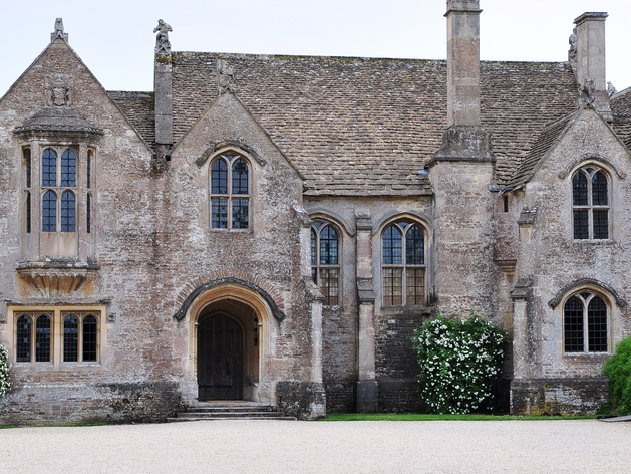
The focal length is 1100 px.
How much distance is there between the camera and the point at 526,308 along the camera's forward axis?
29927 mm

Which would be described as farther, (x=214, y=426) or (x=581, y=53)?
(x=581, y=53)

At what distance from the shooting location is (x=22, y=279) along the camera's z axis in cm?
2796

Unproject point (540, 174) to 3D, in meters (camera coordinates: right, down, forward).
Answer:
(6.20, -1.73, 30.43)

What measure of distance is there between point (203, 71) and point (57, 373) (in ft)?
37.8

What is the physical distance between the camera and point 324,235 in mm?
31615

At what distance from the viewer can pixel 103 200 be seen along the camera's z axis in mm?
28439

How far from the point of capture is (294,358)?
28.7m

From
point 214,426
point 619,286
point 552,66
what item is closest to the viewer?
point 214,426

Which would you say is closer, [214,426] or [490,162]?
[214,426]

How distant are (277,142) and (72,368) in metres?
9.16

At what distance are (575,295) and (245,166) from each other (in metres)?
9.80

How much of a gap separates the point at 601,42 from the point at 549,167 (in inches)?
259

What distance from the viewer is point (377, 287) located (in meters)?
31.6

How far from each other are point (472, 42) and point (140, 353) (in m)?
12.8

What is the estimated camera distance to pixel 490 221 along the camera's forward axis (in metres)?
31.5

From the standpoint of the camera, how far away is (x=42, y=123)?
91.2 feet

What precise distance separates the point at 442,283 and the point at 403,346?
217cm

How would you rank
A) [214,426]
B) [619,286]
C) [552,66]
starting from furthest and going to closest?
[552,66] → [619,286] → [214,426]

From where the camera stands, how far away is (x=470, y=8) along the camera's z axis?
3140 cm

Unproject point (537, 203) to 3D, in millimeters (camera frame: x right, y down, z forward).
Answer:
(6108, -927, 30394)

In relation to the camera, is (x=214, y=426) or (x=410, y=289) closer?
(x=214, y=426)

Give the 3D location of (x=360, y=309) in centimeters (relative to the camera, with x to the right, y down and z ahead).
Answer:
(125, 201, 3053)
